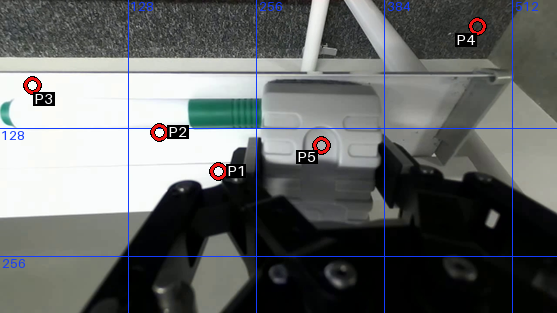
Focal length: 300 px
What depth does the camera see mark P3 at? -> 15.1 cm
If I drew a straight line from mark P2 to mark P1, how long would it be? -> 5.1 cm
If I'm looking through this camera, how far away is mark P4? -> 87.0 cm
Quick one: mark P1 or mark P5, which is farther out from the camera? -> mark P1
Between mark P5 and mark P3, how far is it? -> 15.1 cm
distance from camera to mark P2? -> 17.6 cm
